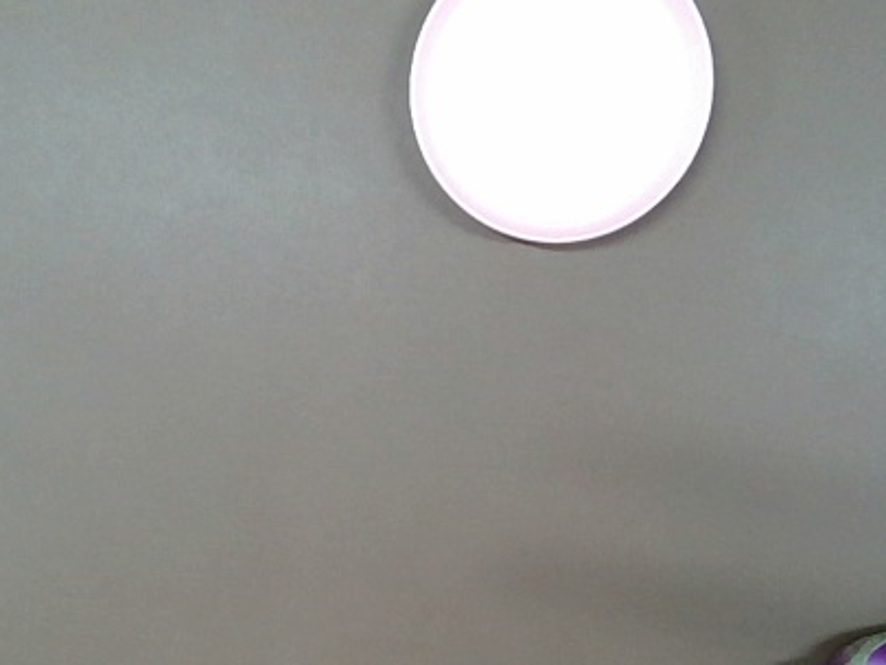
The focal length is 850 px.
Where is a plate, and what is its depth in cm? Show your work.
Pixel: (561, 79)
Endpoints: (410, 84), (712, 84)
Span in pixels = 712 - 410 = 302 px
Actual span ≈ 19.8 cm
Distance = focal length * actual span / span in pixels = 850 * 19.8 / 302 = 55.7 cm
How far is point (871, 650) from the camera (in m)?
0.607
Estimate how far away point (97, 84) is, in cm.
59.6
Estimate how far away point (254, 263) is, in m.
0.611
